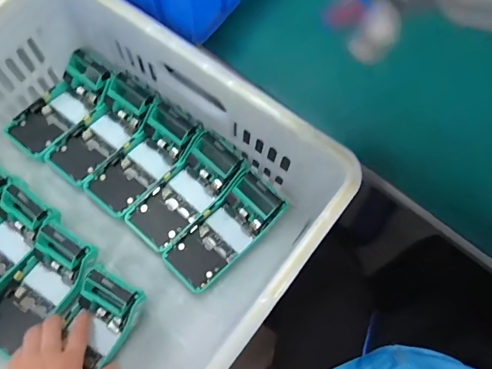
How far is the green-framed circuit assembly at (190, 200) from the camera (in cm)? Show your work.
Endpoints: (231, 146), (145, 241)
True span ≈ 17.4 cm
Span in the image = √((231 − 145)² + (241 − 146)²) = 128 px
Focal length ≈ 370 px
Distance = focal length × true span / span in the image = 370 × 17.4 / 128 = 50.3 cm
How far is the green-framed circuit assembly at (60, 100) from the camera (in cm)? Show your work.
Endpoints: (101, 64), (23, 149)
True span ≈ 16.5 cm
Span in the image = √((101 − 23)² + (149 − 64)²) = 115 px
Distance = focal length × true span / span in the image = 370 × 16.5 / 115 = 53.1 cm
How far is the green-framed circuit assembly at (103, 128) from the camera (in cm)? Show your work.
Endpoints: (142, 87), (67, 178)
True span ≈ 16.9 cm
Span in the image = √((142 − 67)² + (178 − 87)²) = 118 px
Distance = focal length × true span / span in the image = 370 × 16.9 / 118 = 53.0 cm
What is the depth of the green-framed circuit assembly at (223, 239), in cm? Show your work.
Endpoints: (269, 187), (179, 279)
True span ≈ 17.2 cm
Span in the image = √((269 − 179)² + (279 − 187)²) = 129 px
Distance = focal length × true span / span in the image = 370 × 17.2 / 129 = 49.3 cm
